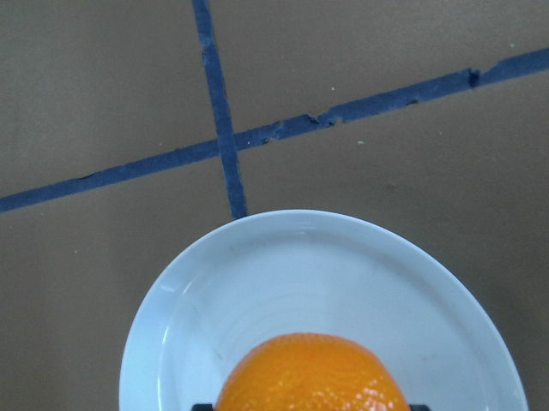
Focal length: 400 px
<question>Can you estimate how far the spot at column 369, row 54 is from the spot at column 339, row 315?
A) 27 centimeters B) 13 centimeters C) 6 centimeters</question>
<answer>B</answer>
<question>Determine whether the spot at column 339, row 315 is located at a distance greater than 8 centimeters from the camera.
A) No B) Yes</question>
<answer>B</answer>
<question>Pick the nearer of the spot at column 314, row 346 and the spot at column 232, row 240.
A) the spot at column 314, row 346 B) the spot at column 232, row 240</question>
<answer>A</answer>
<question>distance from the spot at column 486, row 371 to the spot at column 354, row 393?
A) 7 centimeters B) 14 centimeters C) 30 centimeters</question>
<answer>A</answer>
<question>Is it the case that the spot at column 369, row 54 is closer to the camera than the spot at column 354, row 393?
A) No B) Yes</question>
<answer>A</answer>
